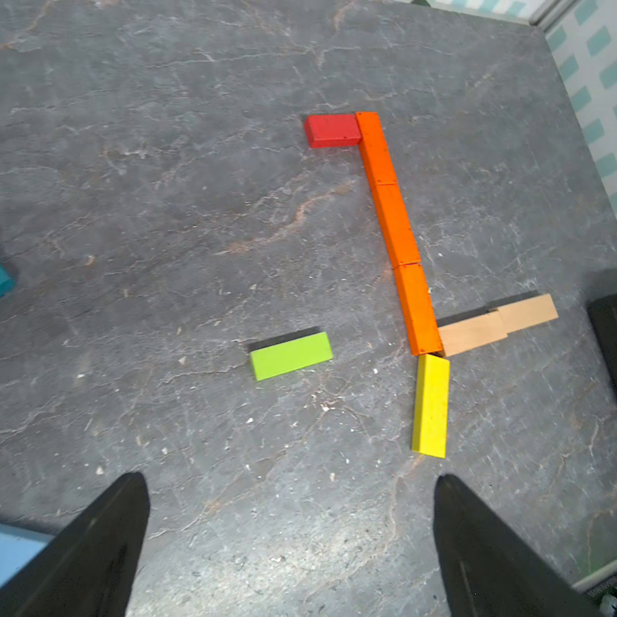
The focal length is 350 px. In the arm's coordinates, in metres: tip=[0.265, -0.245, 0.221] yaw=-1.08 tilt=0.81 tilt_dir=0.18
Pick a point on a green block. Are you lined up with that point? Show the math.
Green block: pixel (294, 354)
Spot straight below the gripper: (210, 439)
Offset right in the picture ≈ 0.069 m
Offset up in the picture ≈ 0.066 m
Picture right, in the arm's axes = (cos(yaw), sin(yaw)) = (cos(-1.08), sin(-1.08)) = (0.471, -0.882)
Picture up, in the arm's axes = (-sin(yaw), cos(yaw)) = (0.882, 0.471)
Move = offset right * picture right + offset up * picture up = 0.069 * (0.471, -0.882) + 0.066 * (0.882, 0.471) = (0.091, -0.030) m
Target = tip + move = (0.265, -0.245) + (0.091, -0.030) = (0.356, -0.275) m
Distance to move = sqrt(0.091^2 + (-0.030)^2) = 0.096 m
Lined up (within 0.02 m)? 0.096 >= 0.02, so no
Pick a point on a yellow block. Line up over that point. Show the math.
Yellow block: pixel (435, 367)
Spot straight below the gripper: (210, 439)
Offset right in the picture ≈ 0.218 m
Offset up in the picture ≈ 0.058 m
Picture right, in the arm's axes = (cos(yaw), sin(yaw)) = (cos(-1.08), sin(-1.08)) = (0.471, -0.882)
Picture up, in the arm's axes = (-sin(yaw), cos(yaw)) = (0.882, 0.471)
Move = offset right * picture right + offset up * picture up = 0.218 * (0.471, -0.882) + 0.058 * (0.882, 0.471) = (0.154, -0.165) m
Target = tip + move = (0.265, -0.245) + (0.154, -0.165) = (0.419, -0.410) m
Distance to move = sqrt(0.154^2 + (-0.165)^2) = 0.226 m
Lined up before the move (within 0.02 m)? 0.226 >= 0.02, so no
